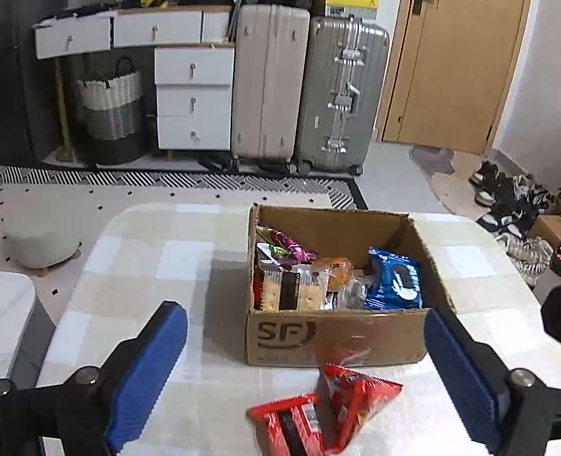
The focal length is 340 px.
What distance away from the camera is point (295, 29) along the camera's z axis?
4.841 ft

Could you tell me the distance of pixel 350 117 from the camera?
176.4 cm

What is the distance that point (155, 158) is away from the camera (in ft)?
6.618

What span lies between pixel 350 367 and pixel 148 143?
2.011 metres

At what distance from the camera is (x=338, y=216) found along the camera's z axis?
46.0 cm

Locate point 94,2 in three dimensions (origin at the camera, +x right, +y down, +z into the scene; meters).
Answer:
(-1.329, -1.526, 1.707)

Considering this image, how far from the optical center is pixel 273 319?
0.321 m

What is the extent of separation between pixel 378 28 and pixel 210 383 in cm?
173.9

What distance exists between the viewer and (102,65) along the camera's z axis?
5.710 feet

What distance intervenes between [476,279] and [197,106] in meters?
1.644

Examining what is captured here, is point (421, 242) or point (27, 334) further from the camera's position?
point (27, 334)

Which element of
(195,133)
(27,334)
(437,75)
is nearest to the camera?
(27,334)

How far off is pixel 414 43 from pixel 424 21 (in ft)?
0.669

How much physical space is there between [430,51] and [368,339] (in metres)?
2.646

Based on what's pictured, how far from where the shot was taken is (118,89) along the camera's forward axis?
5.422 feet

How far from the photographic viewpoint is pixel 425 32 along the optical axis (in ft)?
7.007

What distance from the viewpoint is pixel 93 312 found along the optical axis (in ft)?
1.416

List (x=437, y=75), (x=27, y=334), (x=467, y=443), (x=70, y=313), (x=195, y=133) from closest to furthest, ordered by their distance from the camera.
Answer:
(x=467, y=443) < (x=70, y=313) < (x=27, y=334) < (x=195, y=133) < (x=437, y=75)

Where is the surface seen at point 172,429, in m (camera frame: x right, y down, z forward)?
(-0.124, 0.224, 0.318)

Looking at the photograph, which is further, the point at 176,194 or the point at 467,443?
the point at 176,194

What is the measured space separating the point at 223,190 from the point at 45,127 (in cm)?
138.0

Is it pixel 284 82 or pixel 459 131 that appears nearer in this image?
pixel 284 82

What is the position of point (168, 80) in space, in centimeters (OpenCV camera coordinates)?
(-61.8, -78.6, 164.7)
